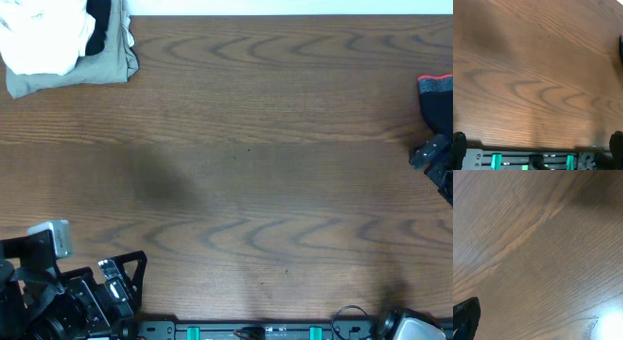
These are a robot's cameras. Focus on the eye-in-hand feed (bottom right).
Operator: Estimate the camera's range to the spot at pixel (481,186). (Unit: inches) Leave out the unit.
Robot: 14.0
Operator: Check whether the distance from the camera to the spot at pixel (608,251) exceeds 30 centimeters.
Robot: no
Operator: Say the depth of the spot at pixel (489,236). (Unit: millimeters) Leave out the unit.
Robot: 350
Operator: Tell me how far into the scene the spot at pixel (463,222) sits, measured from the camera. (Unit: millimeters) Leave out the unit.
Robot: 396
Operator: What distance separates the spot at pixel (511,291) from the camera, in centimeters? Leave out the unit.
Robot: 32.5
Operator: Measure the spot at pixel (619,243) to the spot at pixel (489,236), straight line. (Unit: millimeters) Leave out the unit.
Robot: 265
